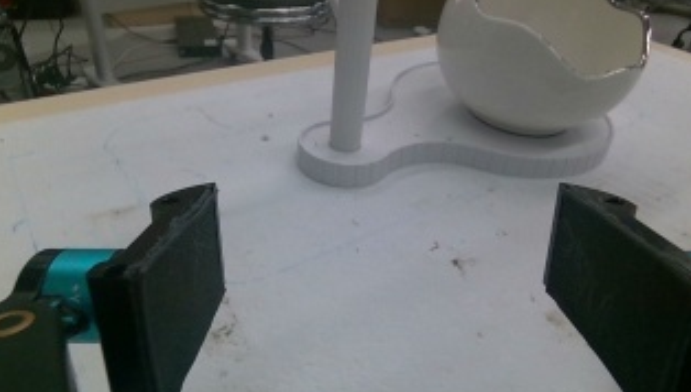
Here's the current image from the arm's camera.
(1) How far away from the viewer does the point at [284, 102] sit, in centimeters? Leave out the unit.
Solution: 37.1
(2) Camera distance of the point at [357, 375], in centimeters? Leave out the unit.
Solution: 18.5
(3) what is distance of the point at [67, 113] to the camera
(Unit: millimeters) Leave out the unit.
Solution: 330
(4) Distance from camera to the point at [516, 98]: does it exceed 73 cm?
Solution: nope
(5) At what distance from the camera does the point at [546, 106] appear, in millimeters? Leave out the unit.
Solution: 296
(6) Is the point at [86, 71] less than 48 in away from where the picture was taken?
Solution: nope
